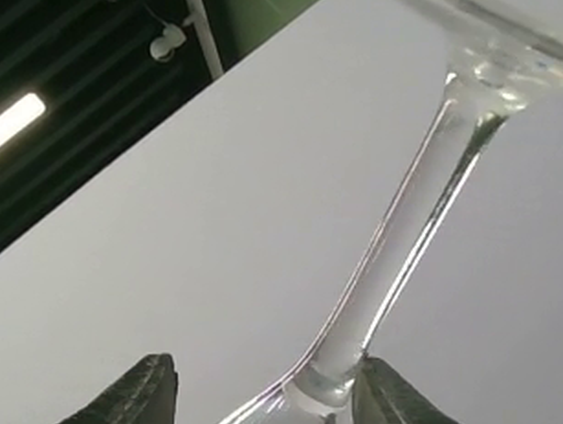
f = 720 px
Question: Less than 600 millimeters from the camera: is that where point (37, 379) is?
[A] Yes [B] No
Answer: [B]

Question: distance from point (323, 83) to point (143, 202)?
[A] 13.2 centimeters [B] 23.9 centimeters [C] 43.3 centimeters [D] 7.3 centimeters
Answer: [B]

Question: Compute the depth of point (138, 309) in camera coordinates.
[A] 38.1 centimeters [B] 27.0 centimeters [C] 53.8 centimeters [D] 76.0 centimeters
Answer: [D]

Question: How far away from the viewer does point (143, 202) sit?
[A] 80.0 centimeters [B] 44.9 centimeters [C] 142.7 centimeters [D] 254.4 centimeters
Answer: [A]

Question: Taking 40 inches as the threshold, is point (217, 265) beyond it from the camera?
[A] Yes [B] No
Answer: [B]

